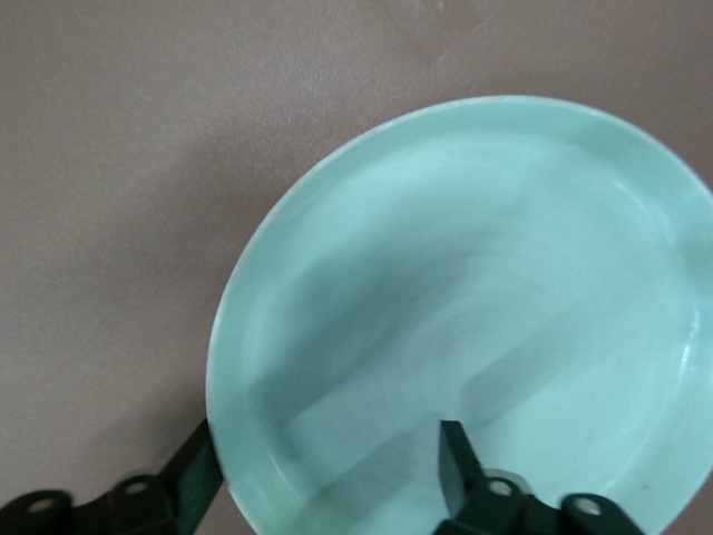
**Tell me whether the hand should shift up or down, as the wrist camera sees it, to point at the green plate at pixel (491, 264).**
Up

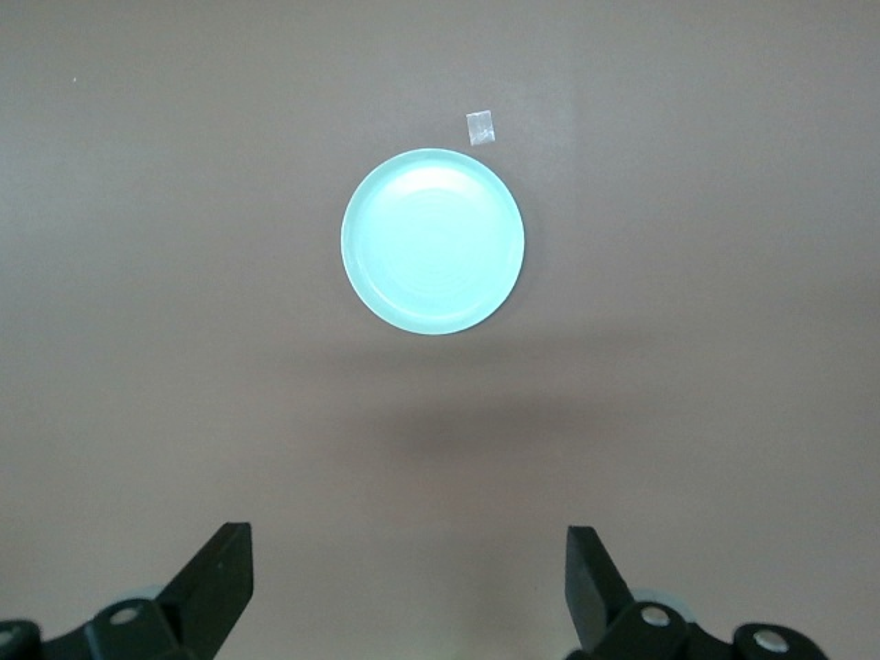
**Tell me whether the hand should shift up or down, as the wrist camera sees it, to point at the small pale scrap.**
Up

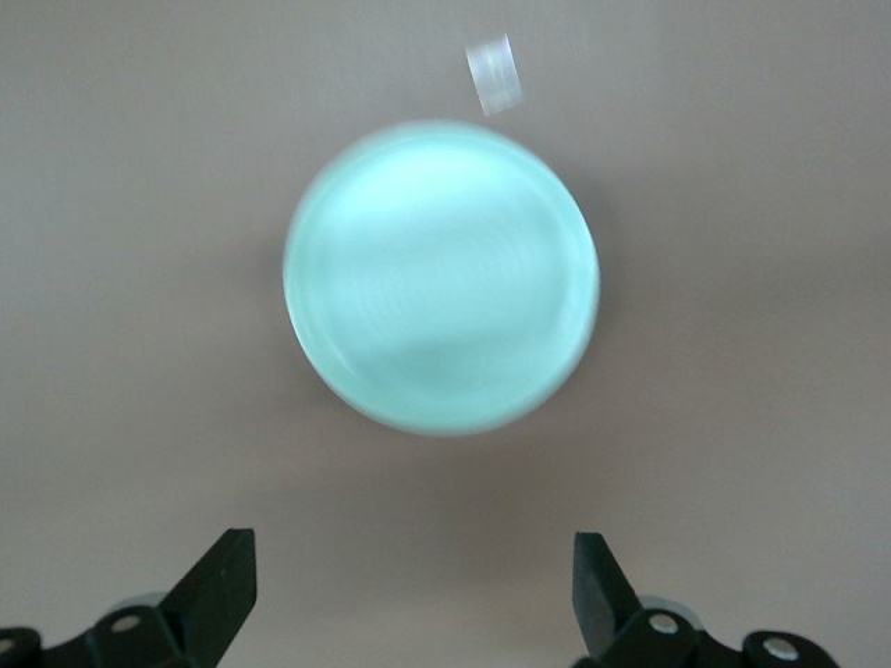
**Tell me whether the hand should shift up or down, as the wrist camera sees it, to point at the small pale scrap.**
Up

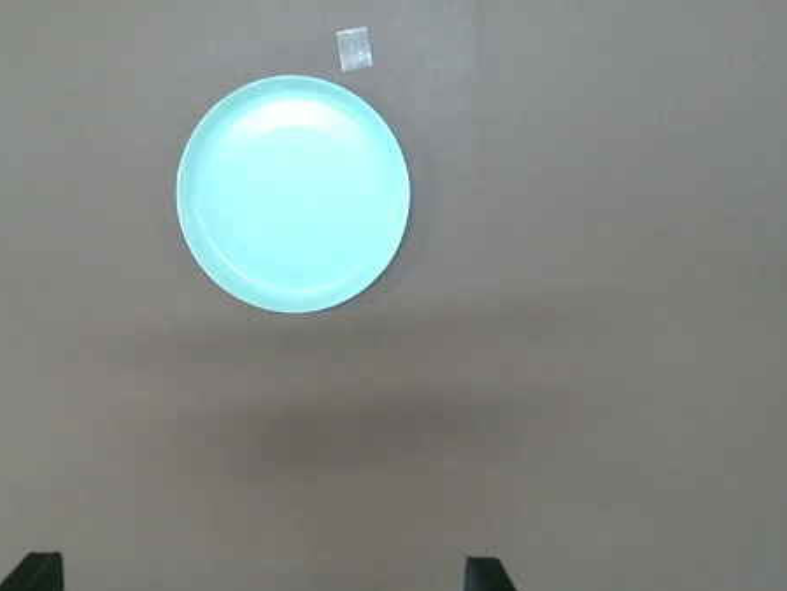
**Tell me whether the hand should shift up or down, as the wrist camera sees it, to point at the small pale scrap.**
Up

